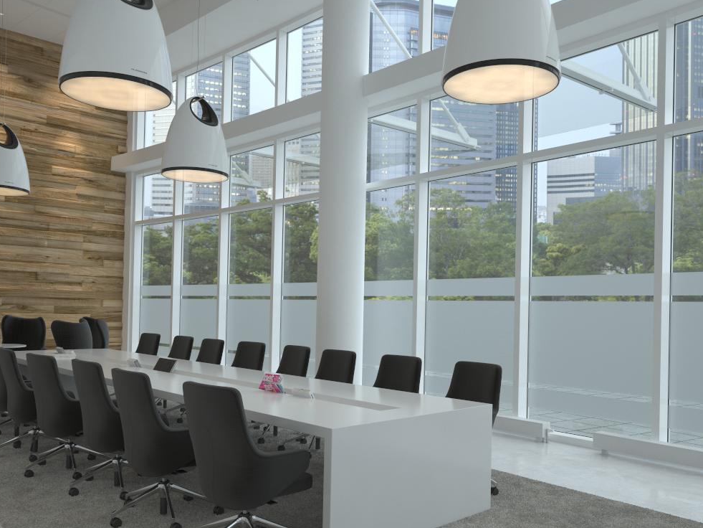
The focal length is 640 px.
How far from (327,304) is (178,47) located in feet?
21.0

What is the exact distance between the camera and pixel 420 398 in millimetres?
4581

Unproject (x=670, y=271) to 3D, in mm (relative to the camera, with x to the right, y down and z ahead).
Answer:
(3088, 74, 6138)

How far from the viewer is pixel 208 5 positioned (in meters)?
10.7

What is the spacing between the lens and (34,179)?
13.0m

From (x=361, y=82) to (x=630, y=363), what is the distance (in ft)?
16.6

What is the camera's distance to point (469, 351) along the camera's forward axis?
25.9ft

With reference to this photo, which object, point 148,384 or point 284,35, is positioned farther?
point 284,35

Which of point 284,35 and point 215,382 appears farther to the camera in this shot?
point 284,35

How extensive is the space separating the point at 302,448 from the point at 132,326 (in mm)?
8860

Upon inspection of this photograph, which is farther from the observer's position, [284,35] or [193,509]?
[284,35]

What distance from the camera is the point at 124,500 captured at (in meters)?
4.35

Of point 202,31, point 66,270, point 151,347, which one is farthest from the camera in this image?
point 66,270

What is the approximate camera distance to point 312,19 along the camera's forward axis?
10620 millimetres

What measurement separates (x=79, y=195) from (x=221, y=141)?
259 inches

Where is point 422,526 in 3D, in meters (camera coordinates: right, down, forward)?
(0.44, 1.62, 3.82)

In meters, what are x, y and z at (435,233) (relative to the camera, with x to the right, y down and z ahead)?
(1.11, -0.40, 8.46)

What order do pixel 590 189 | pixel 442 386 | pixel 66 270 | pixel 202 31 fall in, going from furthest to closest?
pixel 66 270, pixel 202 31, pixel 442 386, pixel 590 189

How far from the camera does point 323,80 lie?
29.4 feet

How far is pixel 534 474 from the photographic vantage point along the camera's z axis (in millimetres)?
5329

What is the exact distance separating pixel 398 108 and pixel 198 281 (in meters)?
5.65

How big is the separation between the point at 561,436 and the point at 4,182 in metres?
8.57

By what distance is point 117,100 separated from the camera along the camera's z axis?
17.8 feet
